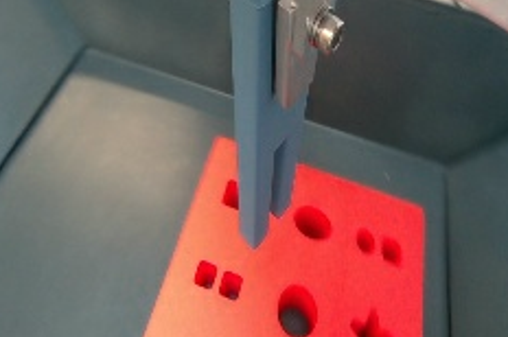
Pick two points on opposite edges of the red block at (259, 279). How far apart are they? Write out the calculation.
Physical span ≈ 23.8 cm
Opposite edges: (165, 278), (421, 282)
Apparent span = √((421 - 165)² + (282 - 278)²) = 256 px
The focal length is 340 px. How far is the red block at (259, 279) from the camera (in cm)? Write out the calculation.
Depth = focal length · physical span / apparent span = 340 · 23.8 / 256 = 31.6 cm
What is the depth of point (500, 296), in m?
0.32
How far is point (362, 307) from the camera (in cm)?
30.6
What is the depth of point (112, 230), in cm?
38.7
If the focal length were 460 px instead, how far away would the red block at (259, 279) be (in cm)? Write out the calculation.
Depth = focal length · physical span / apparent span = 460 · 23.8 / 256 = 42.8 cm
